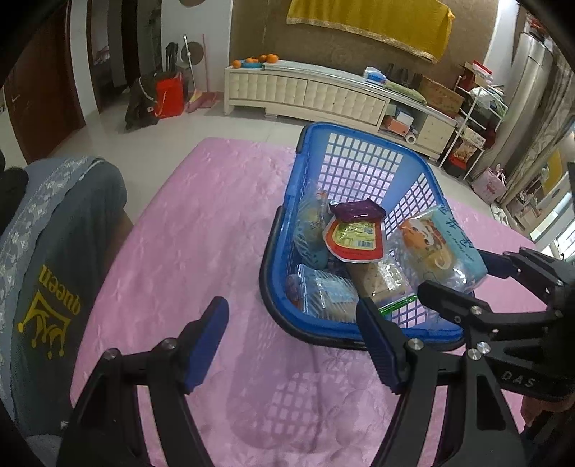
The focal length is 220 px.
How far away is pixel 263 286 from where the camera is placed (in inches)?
4.93

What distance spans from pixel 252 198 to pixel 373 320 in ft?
0.928

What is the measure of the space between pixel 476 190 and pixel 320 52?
1.665 m

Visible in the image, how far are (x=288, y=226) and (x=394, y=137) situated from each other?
63.33 inches

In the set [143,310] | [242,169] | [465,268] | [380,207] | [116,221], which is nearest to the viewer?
[465,268]

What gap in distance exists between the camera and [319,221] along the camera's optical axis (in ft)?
0.796

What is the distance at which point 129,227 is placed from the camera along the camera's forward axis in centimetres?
54.3

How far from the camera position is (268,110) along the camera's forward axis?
135.3 cm

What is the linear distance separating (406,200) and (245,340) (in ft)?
0.916

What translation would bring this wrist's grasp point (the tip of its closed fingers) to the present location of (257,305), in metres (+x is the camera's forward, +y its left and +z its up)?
(0.110, 0.037, -0.039)

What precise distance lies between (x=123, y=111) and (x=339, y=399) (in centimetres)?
267.9

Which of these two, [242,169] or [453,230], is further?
[242,169]

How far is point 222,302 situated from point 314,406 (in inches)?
6.76

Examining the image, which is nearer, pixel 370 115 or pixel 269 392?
pixel 269 392

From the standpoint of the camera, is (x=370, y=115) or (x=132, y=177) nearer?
(x=132, y=177)

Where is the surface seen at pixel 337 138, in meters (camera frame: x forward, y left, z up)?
(0.271, -0.063, 0.138)

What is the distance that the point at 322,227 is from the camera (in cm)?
24.3

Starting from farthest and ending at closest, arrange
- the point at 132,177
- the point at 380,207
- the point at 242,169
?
1. the point at 132,177
2. the point at 242,169
3. the point at 380,207

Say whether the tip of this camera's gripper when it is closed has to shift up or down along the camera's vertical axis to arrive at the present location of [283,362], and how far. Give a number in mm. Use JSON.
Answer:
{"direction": "down", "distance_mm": 93}

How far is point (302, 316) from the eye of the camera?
11.7 cm

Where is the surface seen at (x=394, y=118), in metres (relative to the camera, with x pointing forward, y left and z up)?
(1.263, -0.730, 0.869)

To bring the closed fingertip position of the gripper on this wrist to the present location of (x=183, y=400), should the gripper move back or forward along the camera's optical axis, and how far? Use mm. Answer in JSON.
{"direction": "back", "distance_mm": 84}

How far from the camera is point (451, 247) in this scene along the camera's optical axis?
13.2cm

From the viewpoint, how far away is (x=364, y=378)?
7.98 inches

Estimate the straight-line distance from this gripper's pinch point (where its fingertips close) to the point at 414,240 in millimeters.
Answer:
91

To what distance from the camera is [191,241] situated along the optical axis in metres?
0.276

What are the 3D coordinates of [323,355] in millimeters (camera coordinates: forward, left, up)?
(216, -35, -126)
